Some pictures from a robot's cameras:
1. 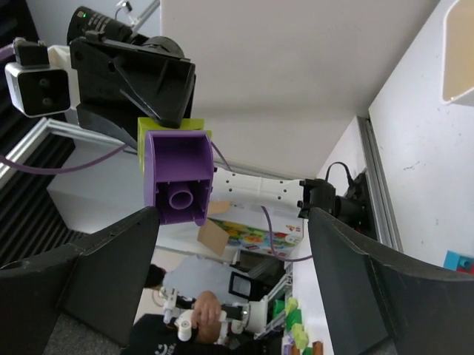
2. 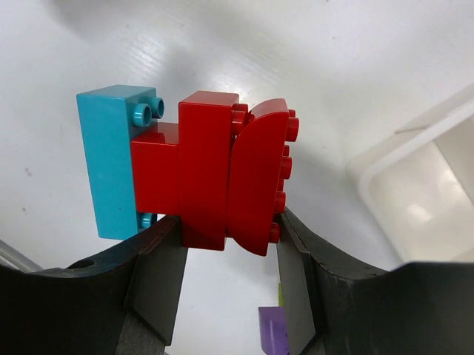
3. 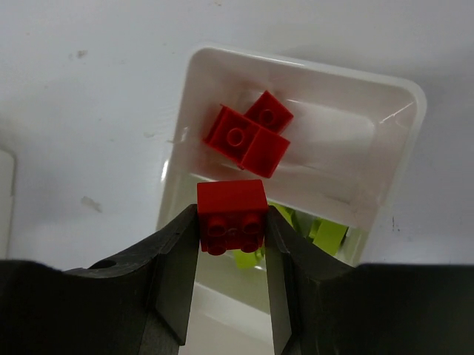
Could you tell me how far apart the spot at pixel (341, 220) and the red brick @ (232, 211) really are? 97 millimetres
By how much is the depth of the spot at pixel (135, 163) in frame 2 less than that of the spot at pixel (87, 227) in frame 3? 234 millimetres
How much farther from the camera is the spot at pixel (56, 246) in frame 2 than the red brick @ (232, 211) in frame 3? 176 millimetres
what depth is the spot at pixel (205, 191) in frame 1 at 162 millimetres
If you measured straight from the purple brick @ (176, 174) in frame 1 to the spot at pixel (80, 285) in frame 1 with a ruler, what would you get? 78 millimetres
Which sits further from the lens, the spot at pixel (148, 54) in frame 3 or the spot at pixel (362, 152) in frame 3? the spot at pixel (148, 54) in frame 3
